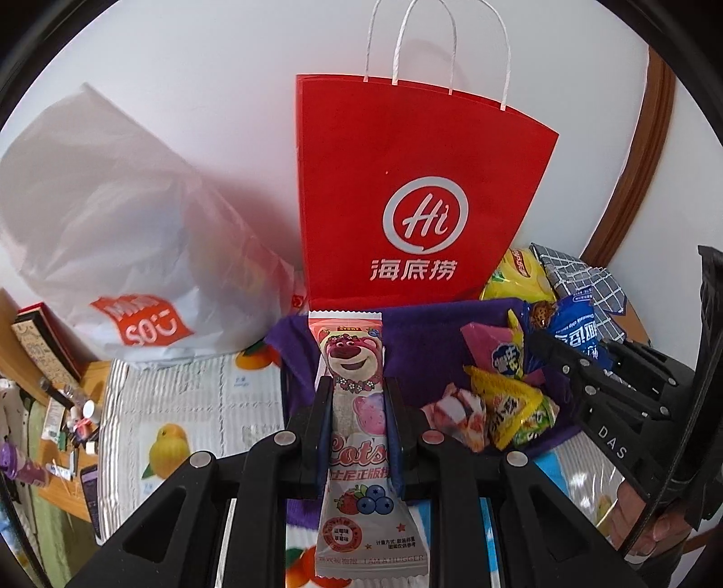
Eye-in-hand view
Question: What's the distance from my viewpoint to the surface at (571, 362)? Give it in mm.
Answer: 125 mm.

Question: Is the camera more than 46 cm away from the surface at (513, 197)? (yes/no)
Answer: No.

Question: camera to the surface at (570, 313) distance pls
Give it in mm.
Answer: 141 mm.

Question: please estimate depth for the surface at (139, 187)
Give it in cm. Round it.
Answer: 12 cm.

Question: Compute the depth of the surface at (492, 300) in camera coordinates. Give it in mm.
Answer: 343 mm.

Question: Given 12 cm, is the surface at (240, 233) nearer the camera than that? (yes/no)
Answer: No.

